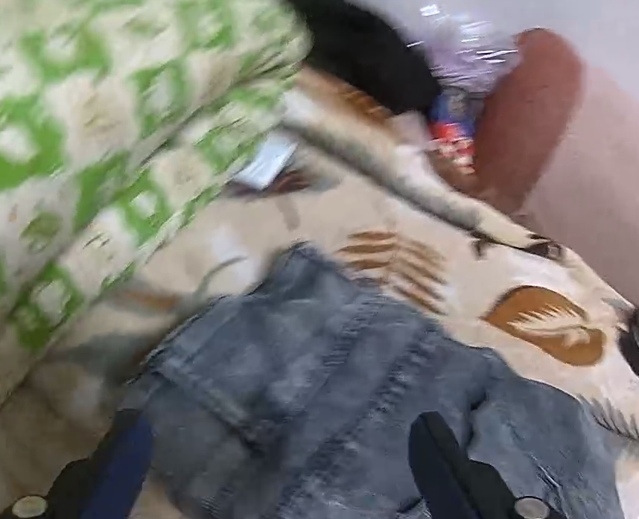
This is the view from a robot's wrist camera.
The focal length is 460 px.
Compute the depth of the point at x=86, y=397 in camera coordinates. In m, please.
That's 0.207 m.
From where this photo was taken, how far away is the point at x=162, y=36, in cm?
It's roughly 20.6 cm from the lens.
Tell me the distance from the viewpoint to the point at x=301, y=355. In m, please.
Looks like 0.216 m.
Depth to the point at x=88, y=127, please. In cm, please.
17.2 cm, roughly.
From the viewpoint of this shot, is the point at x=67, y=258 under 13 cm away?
No.
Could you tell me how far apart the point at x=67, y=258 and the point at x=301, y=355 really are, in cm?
They're about 12.7 cm apart.
